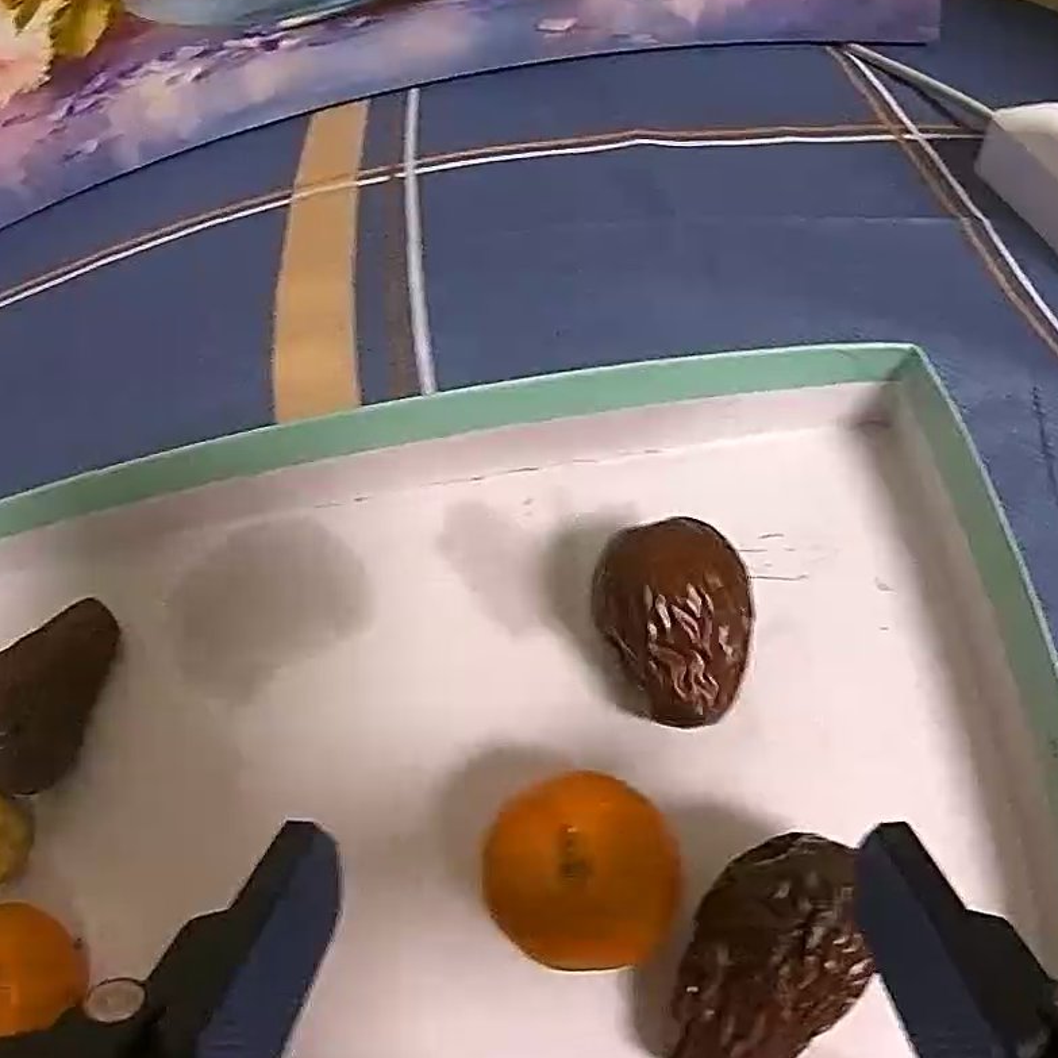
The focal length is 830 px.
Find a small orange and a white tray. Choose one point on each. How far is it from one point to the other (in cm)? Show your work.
Small orange: pixel (583, 868), depth ≈ 14.2 cm
White tray: pixel (358, 642), depth ≈ 19.8 cm
Difference in the image plane ≈ 6.7 cm
Depth difference = 19.8 − 14.2 = 5.6 cm
Straight-line distance = √(difference in the image plane² + depth difference²) = √(6.7² + 5.6²) = 8.7 cm
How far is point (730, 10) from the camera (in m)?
0.294
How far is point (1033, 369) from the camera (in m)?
0.220
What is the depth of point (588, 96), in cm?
29.2
